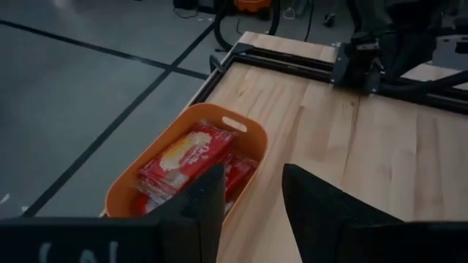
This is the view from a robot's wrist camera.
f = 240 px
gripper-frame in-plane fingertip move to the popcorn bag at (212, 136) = Left: 6 centimetres; down: 11 centimetres
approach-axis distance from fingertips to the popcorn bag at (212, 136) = 33 centimetres
